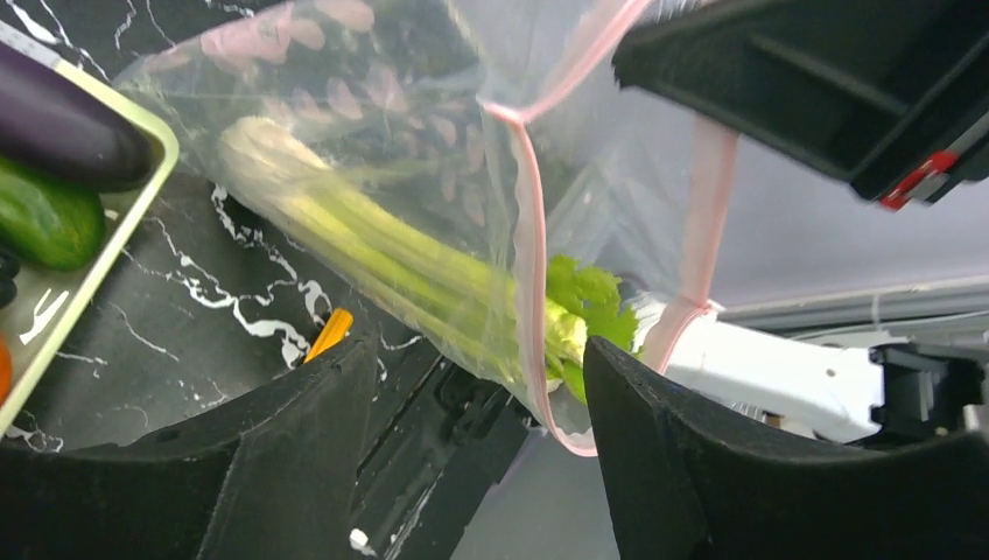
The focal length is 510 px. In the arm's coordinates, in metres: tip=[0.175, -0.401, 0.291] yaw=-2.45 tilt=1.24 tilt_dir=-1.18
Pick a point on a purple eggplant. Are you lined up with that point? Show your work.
Purple eggplant: pixel (70, 139)
Going straight down, the gripper lands at: (225, 384)
Error right in the image ≈ -0.106 m
Error up in the image ≈ 0.106 m
Image right, in the arm's axes = (cos(yaw), sin(yaw)) = (cos(-2.45), sin(-2.45)) = (-0.770, -0.638)
Image up, in the arm's axes = (-sin(yaw), cos(yaw)) = (0.638, -0.770)
Move = error right * image right + error up * image up = -0.106 * (-0.770, -0.638) + 0.106 * (0.638, -0.770) = (0.149, -0.014) m
Goal = tip + move = (0.175, -0.401) + (0.149, -0.014) = (0.324, -0.415) m
Length of the move = sqrt(0.149^2 + (-0.014)^2) = 0.150 m
Lined up (within 0.02 m)? 0.150 >= 0.02, so no
